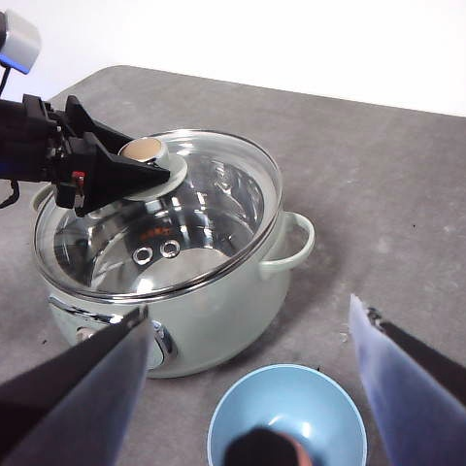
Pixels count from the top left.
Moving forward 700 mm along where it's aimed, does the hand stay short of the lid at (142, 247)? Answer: No.
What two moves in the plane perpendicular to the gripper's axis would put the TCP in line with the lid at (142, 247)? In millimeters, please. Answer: 132 mm to the left, 132 mm down.
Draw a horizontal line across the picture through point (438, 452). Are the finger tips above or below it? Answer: Above.
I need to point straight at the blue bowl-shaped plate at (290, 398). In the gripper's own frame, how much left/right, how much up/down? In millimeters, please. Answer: 32 mm to the right, 201 mm down.
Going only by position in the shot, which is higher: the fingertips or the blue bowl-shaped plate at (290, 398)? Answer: The fingertips.
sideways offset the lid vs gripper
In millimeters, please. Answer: 132 mm to the left.
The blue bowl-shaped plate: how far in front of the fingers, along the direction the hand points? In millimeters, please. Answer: 188 mm.
